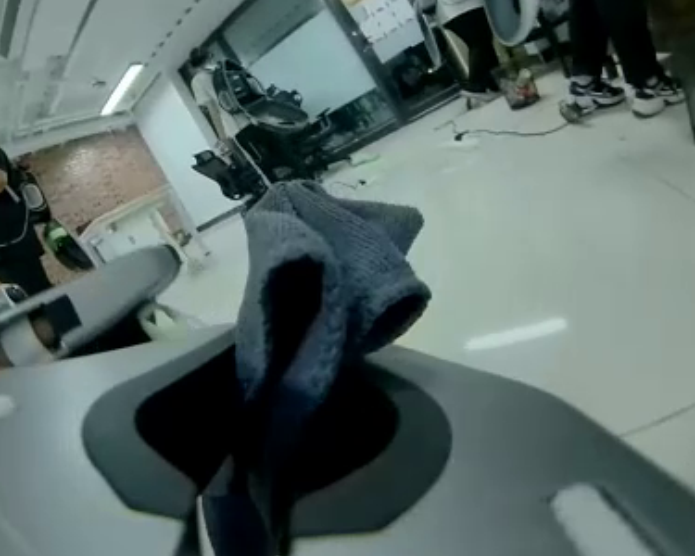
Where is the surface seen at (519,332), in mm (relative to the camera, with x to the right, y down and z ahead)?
(277, 98, 457)

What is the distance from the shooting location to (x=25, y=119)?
167.0 centimetres

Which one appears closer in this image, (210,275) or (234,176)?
(210,275)

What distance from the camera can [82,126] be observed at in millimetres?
2662

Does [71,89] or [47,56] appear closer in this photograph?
[47,56]

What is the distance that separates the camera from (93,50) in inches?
65.40

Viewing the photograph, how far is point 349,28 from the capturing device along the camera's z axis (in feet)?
7.97

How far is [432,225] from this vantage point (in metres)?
0.88

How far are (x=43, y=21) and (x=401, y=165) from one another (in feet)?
10.97

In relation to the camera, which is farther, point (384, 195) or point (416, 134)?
point (416, 134)

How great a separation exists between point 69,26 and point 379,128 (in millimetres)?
3652

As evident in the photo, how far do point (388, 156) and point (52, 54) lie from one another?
357.2cm

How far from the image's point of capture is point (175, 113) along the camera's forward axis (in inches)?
129.29

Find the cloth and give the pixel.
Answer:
(314, 275)

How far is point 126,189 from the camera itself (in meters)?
3.45

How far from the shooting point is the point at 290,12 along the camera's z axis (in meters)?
2.39

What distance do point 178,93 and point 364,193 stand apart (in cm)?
376.4

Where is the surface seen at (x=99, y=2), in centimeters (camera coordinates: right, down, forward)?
(-231.7, -252.6, 112.3)
